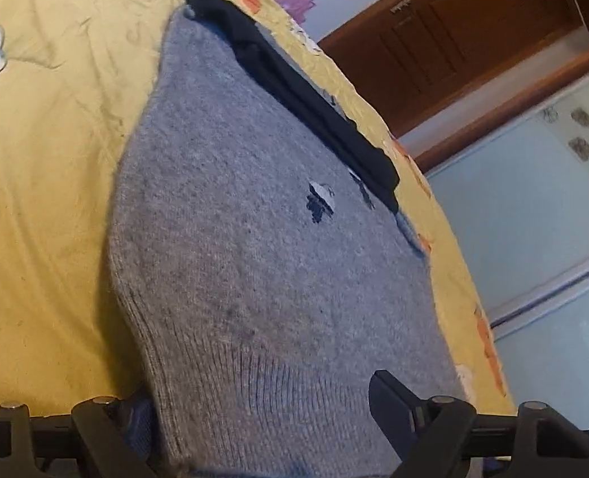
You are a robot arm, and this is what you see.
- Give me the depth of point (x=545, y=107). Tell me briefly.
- Looks like 150.3 cm.
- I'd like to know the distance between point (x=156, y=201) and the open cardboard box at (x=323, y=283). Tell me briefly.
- I can't see the open cardboard box here.
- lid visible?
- No.
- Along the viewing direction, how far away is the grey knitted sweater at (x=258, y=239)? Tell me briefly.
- 24.9 cm from the camera.
